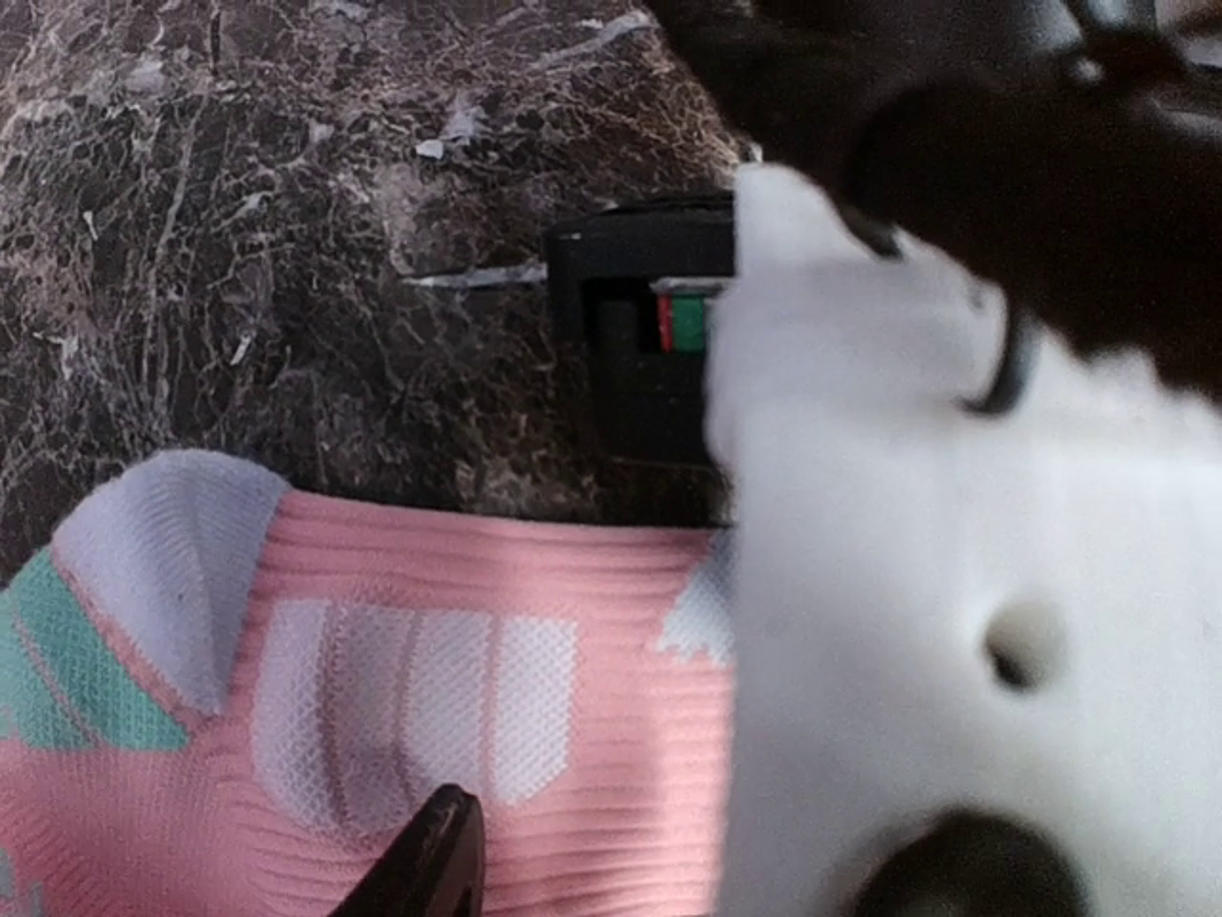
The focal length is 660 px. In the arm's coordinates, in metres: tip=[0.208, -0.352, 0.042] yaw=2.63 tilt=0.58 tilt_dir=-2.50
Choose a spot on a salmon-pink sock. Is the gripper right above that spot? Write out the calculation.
Salmon-pink sock: pixel (252, 667)
Spot straight below the gripper: (585, 771)
Gap right in the image ≈ -0.059 m
Gap up in the image ≈ 0.020 m
Image right, in the arm's axes = (cos(yaw), sin(yaw)) = (cos(2.63), sin(2.63)) = (-0.872, 0.490)
Image up, in the arm's axes = (-sin(yaw), cos(yaw)) = (-0.490, -0.872)
Move = gap right × image right + gap up × image up = -0.059 × (-0.872, 0.490) + 0.020 × (-0.490, -0.872) = (0.042, -0.046) m
Target = tip + move = (0.208, -0.352) + (0.042, -0.046) = (0.250, -0.398) m
Distance to move = √(0.042² + (-0.046)²) = 0.062 m
Lined up (within 0.02 m)? 0.062 ≥ 0.02, so no
